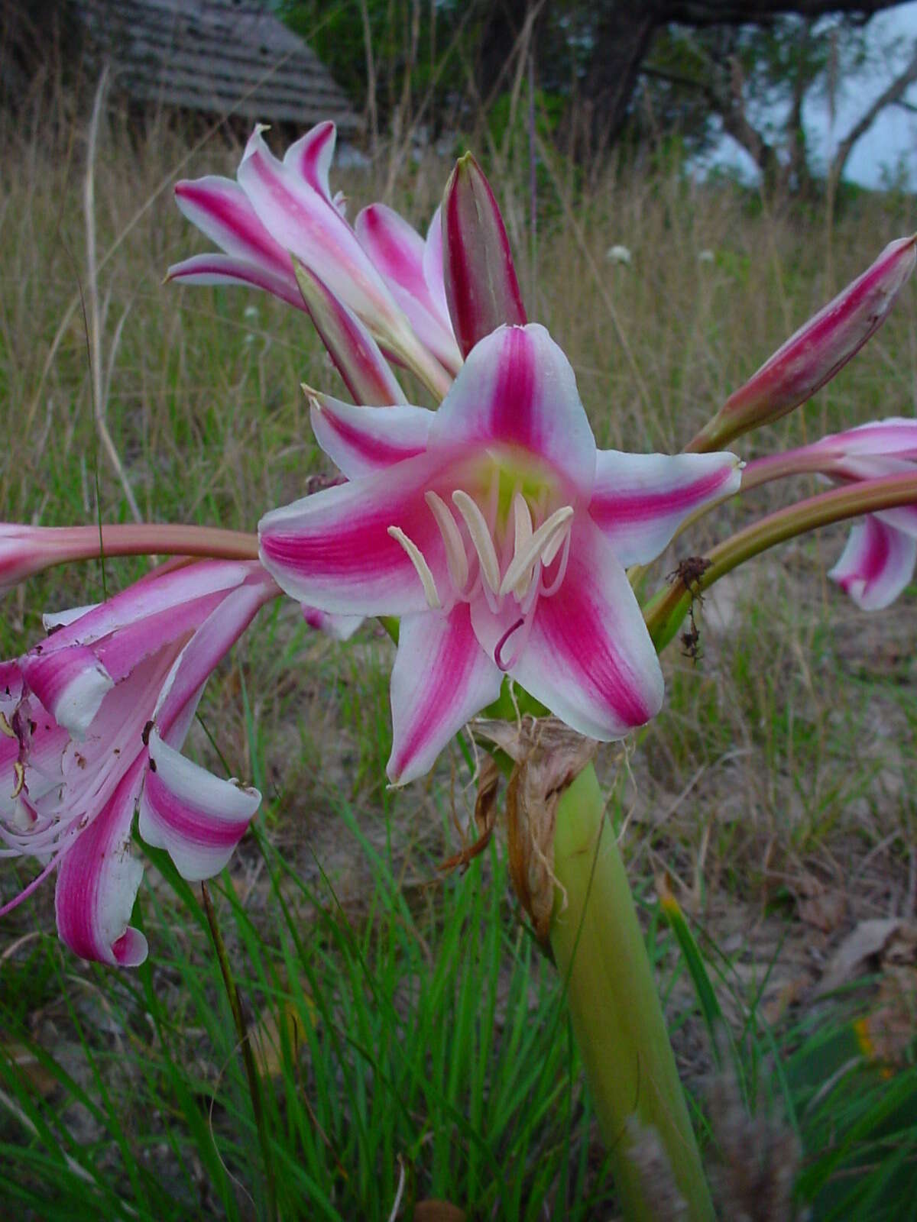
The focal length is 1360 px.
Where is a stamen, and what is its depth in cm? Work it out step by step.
Pixel: (480, 538)
Endpoints: (460, 488), (495, 593)
Size in pixels = sqrt((495 - 460)**2 + (593 - 488)**2) = 111 px
True size ~ 2.5 cm
Distance from the camera = focal length * true size / size in pixels = 1360 * 2.5 / 111 = 30.6 cm
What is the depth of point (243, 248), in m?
0.37
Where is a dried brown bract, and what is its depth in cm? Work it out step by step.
Pixel: (536, 802)
Endpoints: (536, 934), (538, 719)
Size in pixels = sqrt((538 - 536)**2 + (934 - 719)**2) = 215 px
True size ~ 5.3 cm
Distance from the camera = focal length * true size / size in pixels = 1360 * 5.3 / 215 = 33.5 cm
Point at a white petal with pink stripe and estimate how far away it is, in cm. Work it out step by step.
Pixel: (192, 812)
Endpoints: (150, 736), (226, 863)
Size in pixels = sqrt((226 - 150)**2 + (863 - 736)**2) = 148 px
True size ~ 3.3 cm
Distance from the camera = focal length * true size / size in pixels = 1360 * 3.3 / 148 = 30.3 cm
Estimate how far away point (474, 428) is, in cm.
29.9
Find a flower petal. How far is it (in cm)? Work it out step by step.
Pixel: (587, 645)
Endpoints: (575, 523), (611, 738)
Size in pixels = sqrt((611 - 575)**2 + (738 - 523)**2) = 218 px
True size ~ 4.9 cm
Distance from the camera = focal length * true size / size in pixels = 1360 * 4.9 / 218 = 30.6 cm
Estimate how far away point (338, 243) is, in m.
0.36
